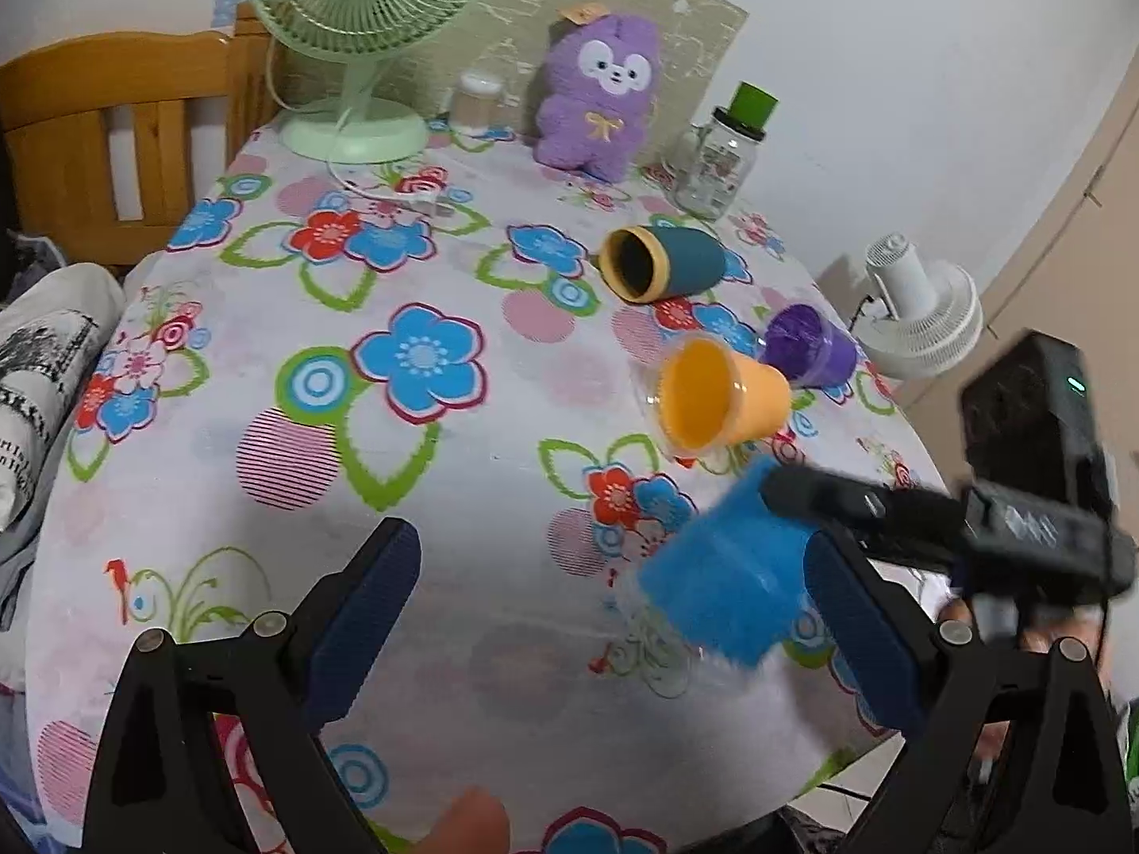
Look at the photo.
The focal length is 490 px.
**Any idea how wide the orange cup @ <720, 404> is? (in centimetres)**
roughly 8.8 centimetres

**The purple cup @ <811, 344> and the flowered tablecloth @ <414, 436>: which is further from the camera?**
the purple cup

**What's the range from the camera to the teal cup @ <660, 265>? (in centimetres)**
roughly 37.0 centimetres

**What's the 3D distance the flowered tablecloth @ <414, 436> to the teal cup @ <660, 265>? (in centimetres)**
roughly 22.6 centimetres

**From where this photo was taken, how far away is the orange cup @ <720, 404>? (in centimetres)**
roughly 29.3 centimetres

